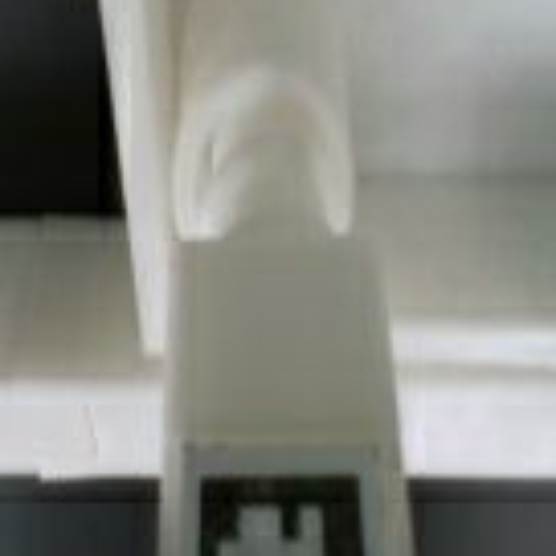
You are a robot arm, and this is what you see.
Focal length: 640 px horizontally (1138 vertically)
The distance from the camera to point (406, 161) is 15.2 centimeters.
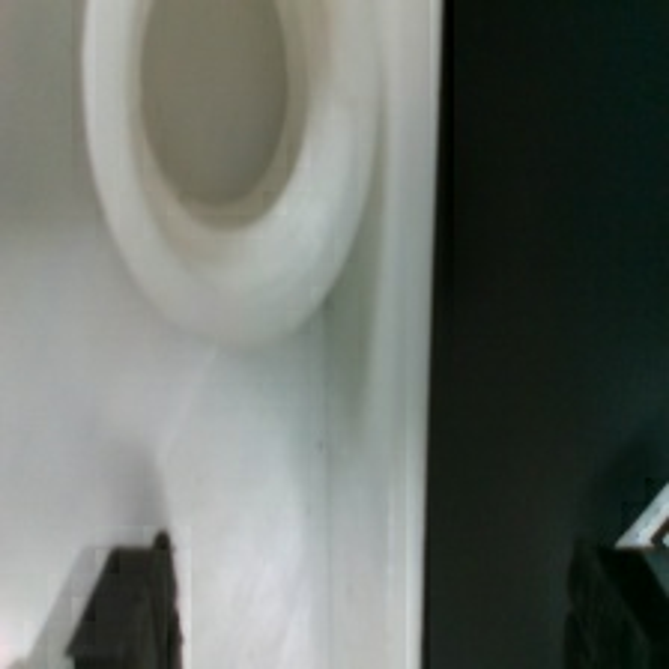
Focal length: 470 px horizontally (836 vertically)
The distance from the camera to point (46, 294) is 7.5 centimeters.
